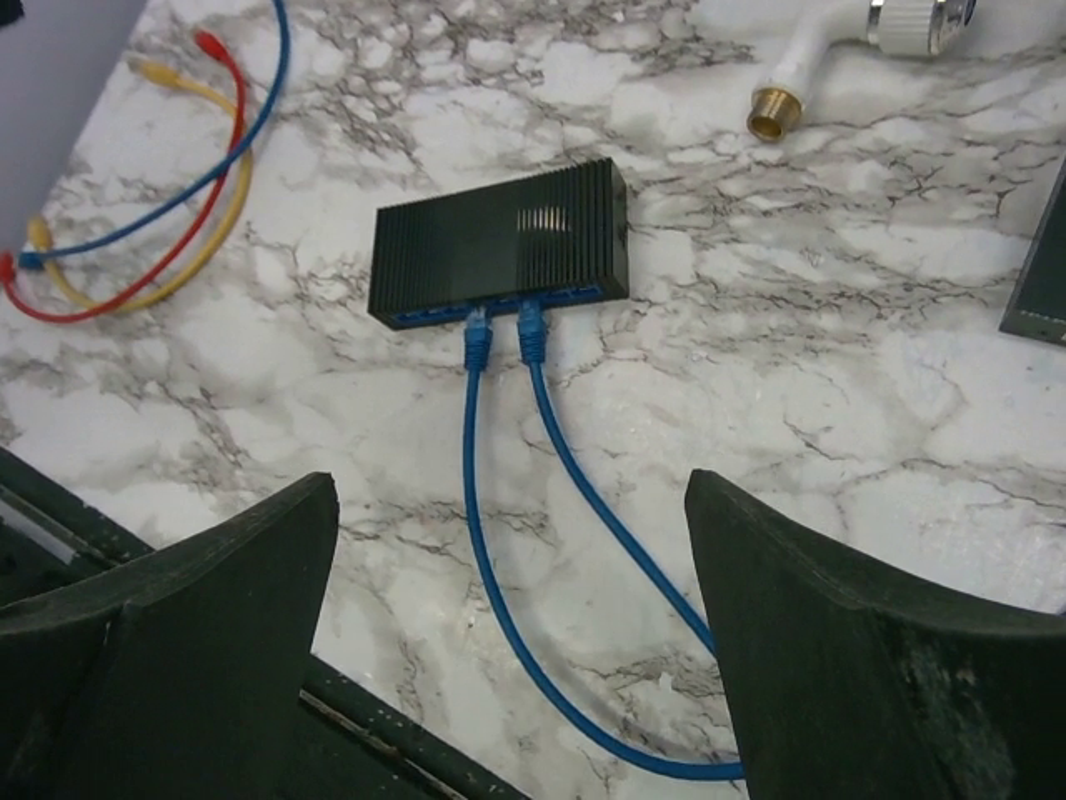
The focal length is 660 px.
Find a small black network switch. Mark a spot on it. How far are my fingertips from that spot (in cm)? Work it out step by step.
Where the fingertips would meet: pixel (510, 490), depth ≈ 14.9 cm
Small black network switch: pixel (542, 237), depth ≈ 32.7 cm
Ahead = object depth − fingertip depth = 32.7 − 14.9 = 17.8 cm
Right of the fingertips ≈ 0.8 cm
Down from the fingertips ≈ -10.3 cm
Straight-line distance = √(ahead² + right² + down²) = √(17.8² + 0.8² + (-10.3)²) = 20.6 cm
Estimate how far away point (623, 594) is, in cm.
29.5
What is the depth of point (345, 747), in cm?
32.8
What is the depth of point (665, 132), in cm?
34.7
